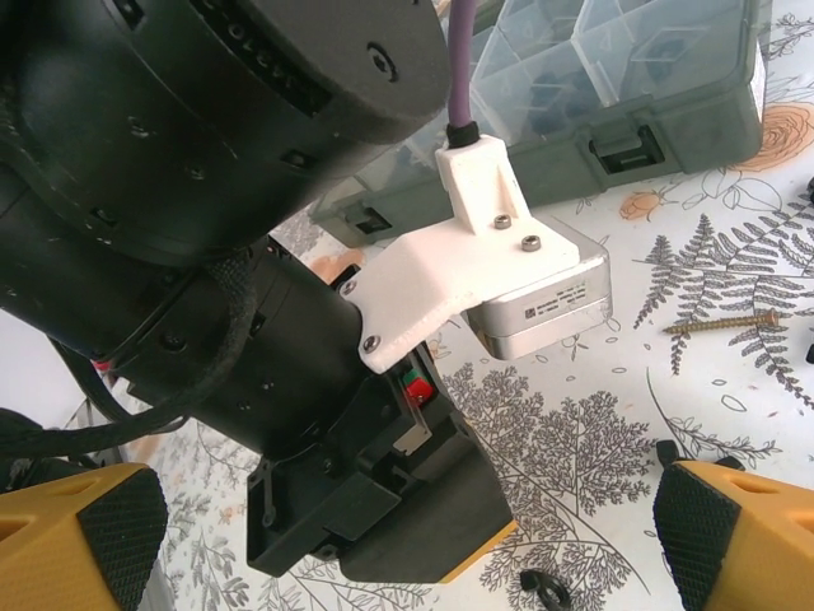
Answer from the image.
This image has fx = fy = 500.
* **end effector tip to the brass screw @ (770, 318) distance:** 6 inches
